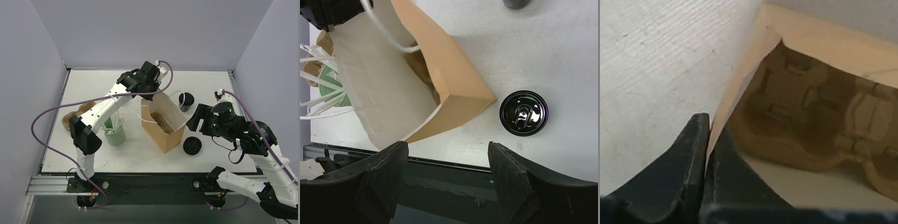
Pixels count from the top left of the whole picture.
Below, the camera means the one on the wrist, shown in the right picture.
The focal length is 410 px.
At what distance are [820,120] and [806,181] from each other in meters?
0.05

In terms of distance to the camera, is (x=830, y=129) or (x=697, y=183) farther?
(x=830, y=129)

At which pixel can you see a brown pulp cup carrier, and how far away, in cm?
[861, 126], 33.2 cm

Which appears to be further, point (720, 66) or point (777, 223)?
point (720, 66)

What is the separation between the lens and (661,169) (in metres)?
0.09

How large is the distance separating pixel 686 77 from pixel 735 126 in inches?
3.17

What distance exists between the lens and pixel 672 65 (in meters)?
0.36

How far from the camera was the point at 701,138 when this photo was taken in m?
0.12

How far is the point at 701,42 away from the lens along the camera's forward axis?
0.36 m

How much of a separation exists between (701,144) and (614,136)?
295 millimetres

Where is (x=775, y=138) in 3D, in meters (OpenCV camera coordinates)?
(0.020, 0.019, 0.319)

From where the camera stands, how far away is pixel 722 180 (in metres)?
0.09

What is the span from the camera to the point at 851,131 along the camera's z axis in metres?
0.33

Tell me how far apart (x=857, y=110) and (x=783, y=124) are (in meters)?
0.06

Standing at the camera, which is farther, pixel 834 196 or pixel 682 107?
pixel 682 107

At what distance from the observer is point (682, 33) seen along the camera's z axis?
0.35m

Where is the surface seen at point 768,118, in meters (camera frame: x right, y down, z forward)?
(0.015, 0.005, 0.336)

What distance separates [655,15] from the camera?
351 mm
